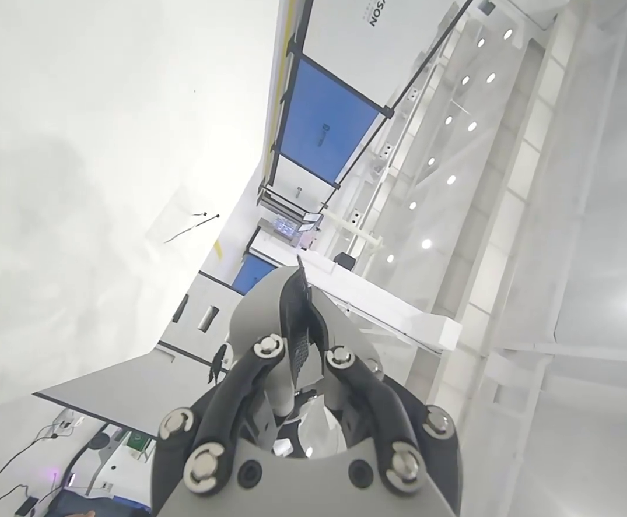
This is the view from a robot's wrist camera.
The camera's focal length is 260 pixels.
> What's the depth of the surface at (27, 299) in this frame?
Its depth is about 21.1 cm.
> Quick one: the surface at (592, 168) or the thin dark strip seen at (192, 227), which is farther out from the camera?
The surface at (592, 168), I'd say.
